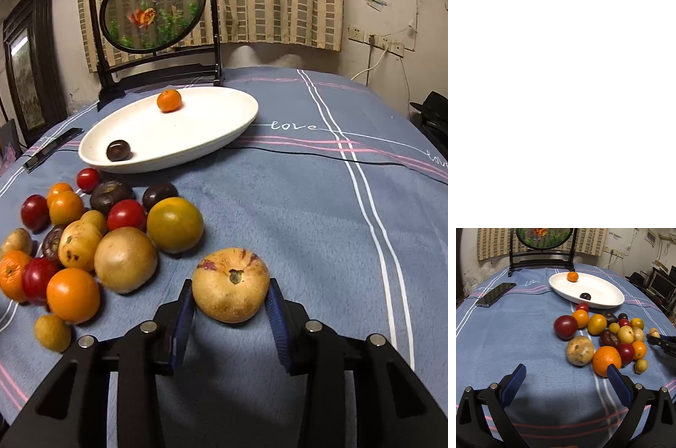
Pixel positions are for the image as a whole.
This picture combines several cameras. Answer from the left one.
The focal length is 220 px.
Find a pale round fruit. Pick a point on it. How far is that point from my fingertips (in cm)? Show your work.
Where the fingertips would meet: at (234, 289), depth ≈ 12.9 cm
Pale round fruit: at (230, 285), depth ≈ 10.1 cm
Ahead = object depth − fingertip depth = 10.1 − 12.9 = -2.8 cm
Right of the fingertips ≈ -0.2 cm
Down from the fingertips ≈ -1.0 cm
Distance = √(ahead² + right² + down²) = √((-2.8)² + (-0.2)² + (-1.0)²) = 3.0 cm
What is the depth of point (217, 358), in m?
0.10
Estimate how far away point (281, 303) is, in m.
0.09
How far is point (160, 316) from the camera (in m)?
0.08
